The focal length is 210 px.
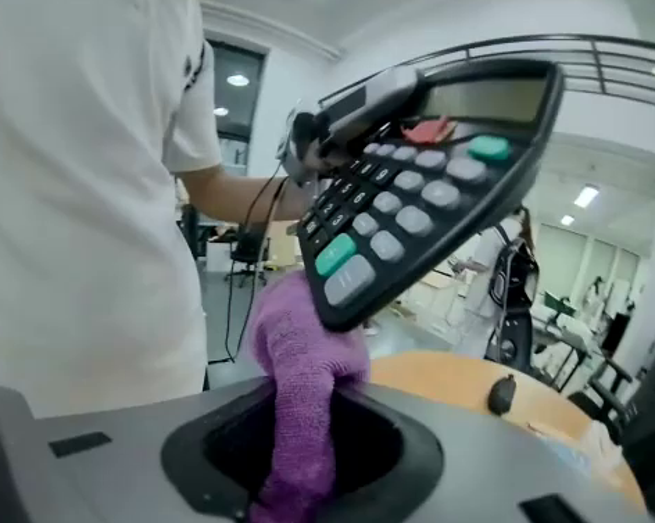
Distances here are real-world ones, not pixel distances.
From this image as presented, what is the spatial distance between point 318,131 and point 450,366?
76.0 centimetres

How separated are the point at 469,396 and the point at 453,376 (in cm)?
8.8

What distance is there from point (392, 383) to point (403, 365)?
103 millimetres

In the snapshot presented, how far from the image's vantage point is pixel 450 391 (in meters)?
0.490

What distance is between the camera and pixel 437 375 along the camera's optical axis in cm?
56.1

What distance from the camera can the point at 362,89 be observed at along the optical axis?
0.431ft

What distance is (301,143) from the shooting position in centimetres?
18.7

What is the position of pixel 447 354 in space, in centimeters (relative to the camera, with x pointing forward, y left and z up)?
(67.7, -44.7, -33.4)

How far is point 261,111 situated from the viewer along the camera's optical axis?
11.357 ft

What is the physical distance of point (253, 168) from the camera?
3.762 m

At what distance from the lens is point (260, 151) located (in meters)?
3.720

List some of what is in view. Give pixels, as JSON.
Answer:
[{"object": "purple cloth", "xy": [299, 387]}, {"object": "tilted calculator", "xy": [425, 200]}]

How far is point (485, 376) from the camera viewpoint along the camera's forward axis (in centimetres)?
55.5

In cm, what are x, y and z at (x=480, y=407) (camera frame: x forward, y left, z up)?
(42.9, -42.7, -38.5)
